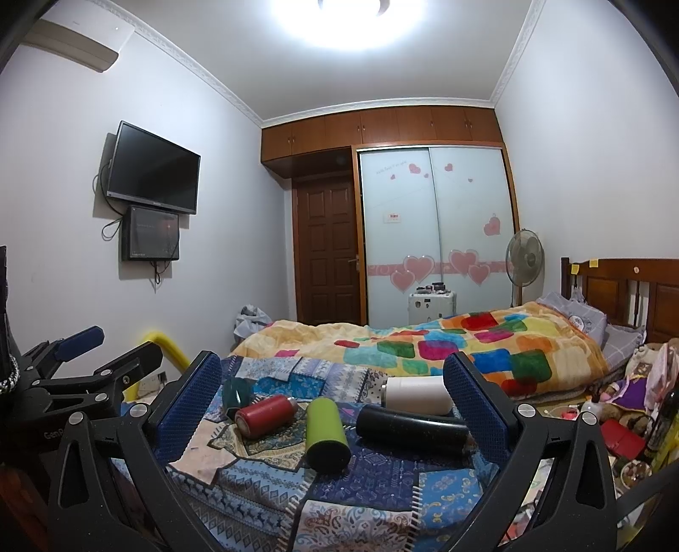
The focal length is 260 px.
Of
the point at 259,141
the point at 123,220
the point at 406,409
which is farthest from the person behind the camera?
the point at 259,141

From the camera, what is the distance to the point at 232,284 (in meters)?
2.103

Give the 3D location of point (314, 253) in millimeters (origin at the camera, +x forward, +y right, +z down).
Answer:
(3165, -208, -339)

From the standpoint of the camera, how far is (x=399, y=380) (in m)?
0.477

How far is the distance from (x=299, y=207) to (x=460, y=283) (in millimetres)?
2090

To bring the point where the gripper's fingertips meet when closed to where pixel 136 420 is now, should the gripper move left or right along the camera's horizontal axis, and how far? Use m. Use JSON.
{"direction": "left", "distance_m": 0.068}

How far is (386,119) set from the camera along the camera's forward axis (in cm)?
221.5

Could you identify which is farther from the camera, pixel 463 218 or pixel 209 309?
pixel 463 218

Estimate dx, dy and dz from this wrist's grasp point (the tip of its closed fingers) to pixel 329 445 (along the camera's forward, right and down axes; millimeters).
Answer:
(183, -3, 189)

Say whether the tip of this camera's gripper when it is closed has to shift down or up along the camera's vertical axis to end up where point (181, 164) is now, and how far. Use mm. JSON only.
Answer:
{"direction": "up", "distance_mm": 790}

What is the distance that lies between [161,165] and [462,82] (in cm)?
254.9

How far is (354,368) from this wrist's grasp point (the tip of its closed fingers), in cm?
69.8

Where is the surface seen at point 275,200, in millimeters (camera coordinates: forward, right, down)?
(2959, -665, -959)

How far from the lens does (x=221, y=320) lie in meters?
1.915

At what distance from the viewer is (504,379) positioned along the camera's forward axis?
67.6cm

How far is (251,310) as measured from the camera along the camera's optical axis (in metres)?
2.107

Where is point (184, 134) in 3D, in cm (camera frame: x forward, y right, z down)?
(143.1, -104.2, -104.4)

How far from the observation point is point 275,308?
2.878 meters

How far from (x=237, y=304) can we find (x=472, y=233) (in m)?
2.186

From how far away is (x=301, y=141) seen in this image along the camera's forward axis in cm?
245.3

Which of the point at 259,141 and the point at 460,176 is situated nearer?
the point at 460,176

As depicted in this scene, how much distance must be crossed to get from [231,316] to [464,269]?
6.737 feet

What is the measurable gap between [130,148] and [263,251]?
1786 mm

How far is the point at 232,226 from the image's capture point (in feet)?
6.941

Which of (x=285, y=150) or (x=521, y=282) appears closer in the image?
(x=521, y=282)

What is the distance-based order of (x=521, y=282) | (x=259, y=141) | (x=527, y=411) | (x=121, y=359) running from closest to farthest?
(x=527, y=411) < (x=121, y=359) < (x=521, y=282) < (x=259, y=141)

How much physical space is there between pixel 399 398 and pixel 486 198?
2.298 meters
